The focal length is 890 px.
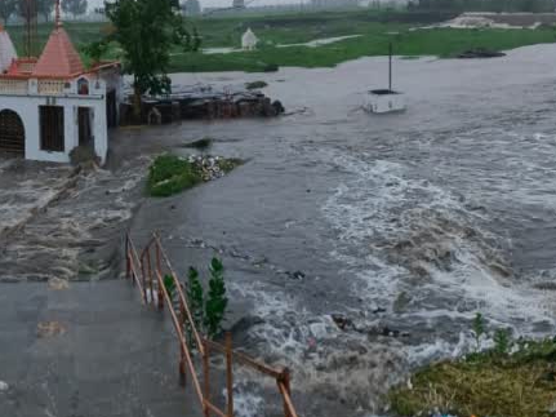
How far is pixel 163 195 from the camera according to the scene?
2191 cm

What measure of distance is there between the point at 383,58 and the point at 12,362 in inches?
2450

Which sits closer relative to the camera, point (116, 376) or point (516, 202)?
point (116, 376)

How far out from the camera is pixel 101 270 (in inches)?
659

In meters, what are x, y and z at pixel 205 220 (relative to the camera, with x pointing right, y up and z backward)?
(-1.55, -0.23, -19.07)

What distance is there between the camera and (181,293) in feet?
25.3

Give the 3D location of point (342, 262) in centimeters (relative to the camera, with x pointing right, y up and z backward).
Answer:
(113, -93, -1576)

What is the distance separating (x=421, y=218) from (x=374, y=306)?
542 centimetres

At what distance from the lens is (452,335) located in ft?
39.0

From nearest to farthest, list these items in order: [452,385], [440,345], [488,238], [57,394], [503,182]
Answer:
[57,394]
[452,385]
[440,345]
[488,238]
[503,182]

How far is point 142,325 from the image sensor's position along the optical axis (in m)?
8.10

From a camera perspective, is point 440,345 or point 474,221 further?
point 474,221

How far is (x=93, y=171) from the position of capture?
26315 mm

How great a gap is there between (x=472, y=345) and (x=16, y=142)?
2060 cm

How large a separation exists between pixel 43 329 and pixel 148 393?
182cm

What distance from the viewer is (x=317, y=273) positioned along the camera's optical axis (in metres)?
15.2

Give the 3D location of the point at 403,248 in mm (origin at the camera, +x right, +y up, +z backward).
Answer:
(2284, -712, -16379)

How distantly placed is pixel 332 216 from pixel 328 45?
59.4 metres

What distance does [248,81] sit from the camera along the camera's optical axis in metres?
52.8

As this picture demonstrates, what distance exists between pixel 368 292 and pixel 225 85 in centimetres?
3762

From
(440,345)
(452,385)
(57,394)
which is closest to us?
(57,394)

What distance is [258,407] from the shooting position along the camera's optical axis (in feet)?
29.2
